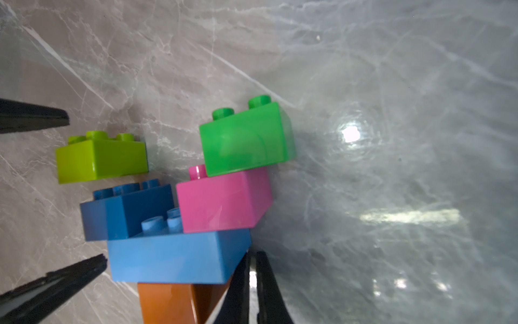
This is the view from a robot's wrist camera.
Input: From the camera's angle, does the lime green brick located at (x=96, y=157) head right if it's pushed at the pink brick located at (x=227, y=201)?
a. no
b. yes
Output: b
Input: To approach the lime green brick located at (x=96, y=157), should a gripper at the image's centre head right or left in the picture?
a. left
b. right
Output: a
